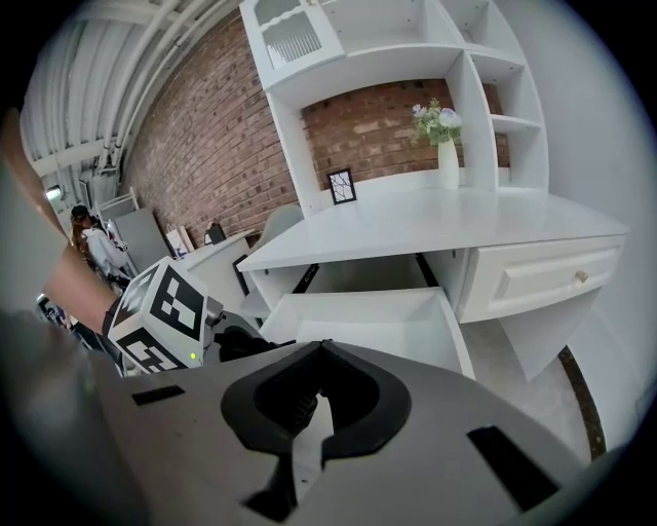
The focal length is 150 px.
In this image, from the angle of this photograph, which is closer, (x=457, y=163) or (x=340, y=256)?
(x=340, y=256)

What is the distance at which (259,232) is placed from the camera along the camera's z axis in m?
1.029

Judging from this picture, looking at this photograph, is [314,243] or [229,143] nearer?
[314,243]

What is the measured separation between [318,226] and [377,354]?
1.118ft

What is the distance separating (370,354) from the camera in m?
0.080

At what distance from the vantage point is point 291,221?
86.4 cm

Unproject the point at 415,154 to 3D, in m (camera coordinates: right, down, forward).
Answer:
(0.419, -0.511, 0.574)

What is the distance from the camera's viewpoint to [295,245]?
29.1cm

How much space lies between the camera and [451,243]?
16.1 cm

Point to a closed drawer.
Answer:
(533, 272)

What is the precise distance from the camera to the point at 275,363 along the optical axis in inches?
2.77

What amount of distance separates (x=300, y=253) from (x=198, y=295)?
0.151 m

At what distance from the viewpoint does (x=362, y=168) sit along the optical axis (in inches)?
26.66

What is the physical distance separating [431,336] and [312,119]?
3.142 ft

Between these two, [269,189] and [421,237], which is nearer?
[421,237]

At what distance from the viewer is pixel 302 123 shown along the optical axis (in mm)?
618

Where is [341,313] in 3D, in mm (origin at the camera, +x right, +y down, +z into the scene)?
(35, 109, 332)

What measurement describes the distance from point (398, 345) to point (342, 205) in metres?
0.555
